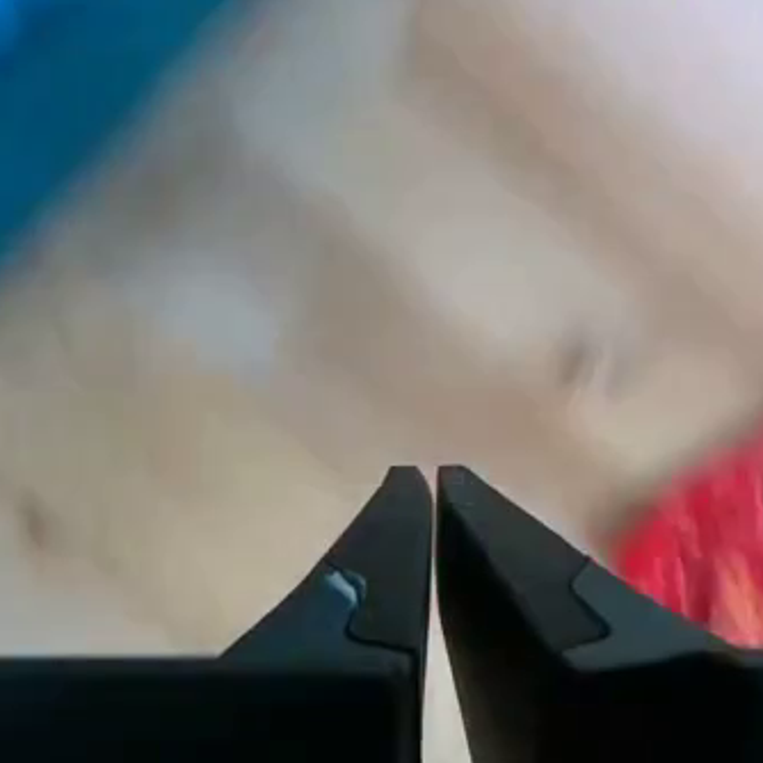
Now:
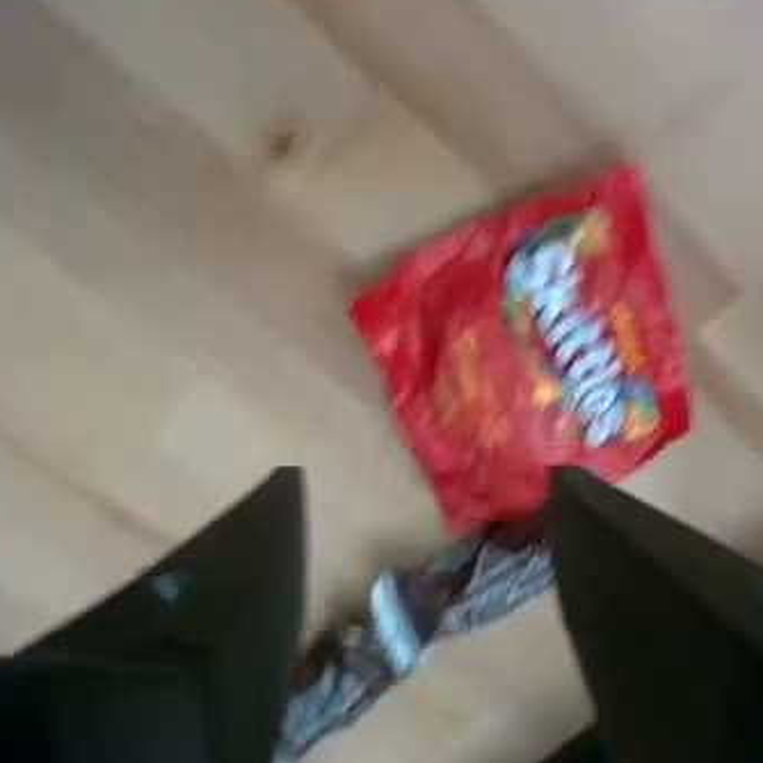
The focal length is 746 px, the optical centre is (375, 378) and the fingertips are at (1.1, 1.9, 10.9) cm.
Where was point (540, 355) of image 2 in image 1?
out of view
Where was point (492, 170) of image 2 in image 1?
[761, 368]
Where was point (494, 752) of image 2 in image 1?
out of view
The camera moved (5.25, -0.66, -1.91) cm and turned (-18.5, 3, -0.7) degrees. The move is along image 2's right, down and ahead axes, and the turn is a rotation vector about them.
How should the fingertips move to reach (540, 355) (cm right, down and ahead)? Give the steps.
In image 1: out of view, so can't triangulate
Estimated depth ~ 18.7 cm
Right of the camera = (x - centre x) * depth / focal length = (540 - 375) * 18.7 / 746 = 4.1 cm
Down from the camera = (y - centre y) * depth / focal length = (355 - 378) * 18.7 / 746 = -0.6 cm
Offset = (right, down, depth) - fingertips = (4.1, -0.6, 18.7) - (1.1, 1.9, 10.9) = (3.0, -2.5, 7.8) cm
Between the fingers? no
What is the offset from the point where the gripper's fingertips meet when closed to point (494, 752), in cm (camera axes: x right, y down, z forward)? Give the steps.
In image 1: out of view, so can't triangulate
Estimated depth ~ 26.9 cm
Right of the camera ~ 4.4 cm
Down from the camera ~ 13.6 cm
Offset = (right, down, depth) - fingertips = (4.4, 13.6, 26.9) - (1.1, 1.9, 10.9) = (3.3, 11.7, 16.0) cm
Between the fingers? no
